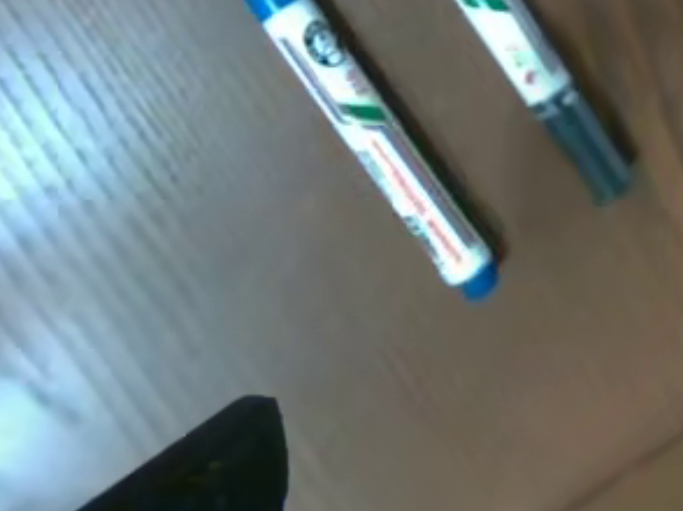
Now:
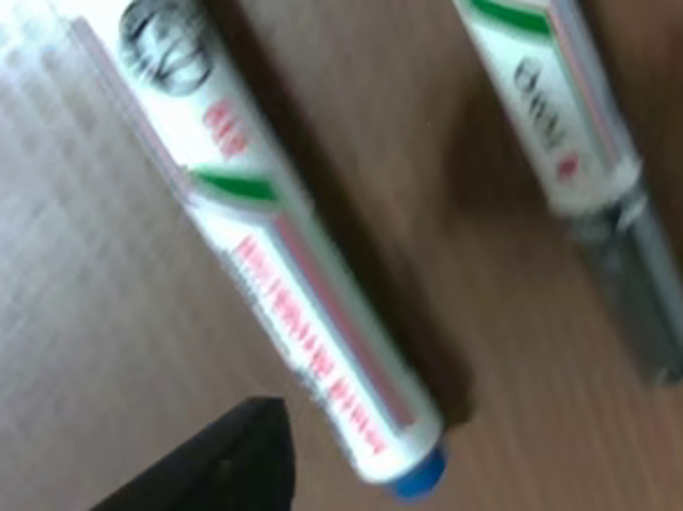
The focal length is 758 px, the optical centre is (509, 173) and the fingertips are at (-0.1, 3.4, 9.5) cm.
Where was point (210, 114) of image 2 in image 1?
[348, 74]
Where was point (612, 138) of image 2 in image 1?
[550, 58]
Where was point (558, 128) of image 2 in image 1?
[521, 57]
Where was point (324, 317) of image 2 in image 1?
[418, 181]
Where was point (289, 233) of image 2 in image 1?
[394, 136]
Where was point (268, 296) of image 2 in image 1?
[389, 170]
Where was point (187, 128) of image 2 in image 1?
[339, 83]
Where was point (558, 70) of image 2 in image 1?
[516, 27]
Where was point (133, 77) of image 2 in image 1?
[312, 60]
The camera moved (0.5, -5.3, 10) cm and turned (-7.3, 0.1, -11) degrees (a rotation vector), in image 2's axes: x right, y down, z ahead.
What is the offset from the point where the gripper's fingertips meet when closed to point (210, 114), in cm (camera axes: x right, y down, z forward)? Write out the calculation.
Match in image 1: (348, 74)
Lens distortion: small
Without the rotation = (348, 74) rotated by (7.3, -0.1, 11) degrees = (374, -56)
Parallax in y = -56 − 114 = -170 px
Pixels from centre = -56 − 173 = -229 px
Depth = (focal length × move down − pixels from centre × move ahead) / parallax = (758 × (-5.3) − (-229) × 10) / (-170) = (-4017.4 − (-2290)) / (-170) = -1727.4 / (-170) = 10.2 cm
Right of the camera = (x − centre x) × depth / focal length = (210 − 509) × 10.2 / 758 = -4.0 cm
Down from the camera = (y − centre y) × depth / focal length = (114 − 173) × 10.2 / 758 = -0.8 cm
From the fingertips = (right, down, depth) − fingertips = (-4.0, -0.8, 10.2) − (-0.1, 3.4, 9.5) = (-3.9, -4.2, 0.7) cm
Between the fingers? no
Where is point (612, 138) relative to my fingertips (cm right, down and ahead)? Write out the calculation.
Match in image 1: (550, 58)
Lens distortion: small
Without the rotation = (550, 58) rotated by (7.3, -0.1, 11) degrees = (581, -32)
Parallax in y = -32 − 138 = -170 px
Pixels from centre = -32 − 173 = -205 px
Depth = (focal length × move down − pixels from centre × move ahead) / parallax = (758 × (-5.3) − (-205) × 10) / (-170) = (-4017.4 − (-2050)) / (-170) = -1967.4 / (-170) = 11.6 cm
Right of the camera = (x − centre x) × depth / focal length = (612 − 509) × 11.6 / 758 = 1.6 cm
Down from the camera = (y − centre y) × depth / focal length = (138 − 173) × 11.6 / 758 = -0.5 cm
From the fingertips = (right, down, depth) − fingertips = (1.6, -0.5, 11.6) − (-0.1, 3.4, 9.5) = (1.7, -3.9, 2.1) cm
Between the fingers? no
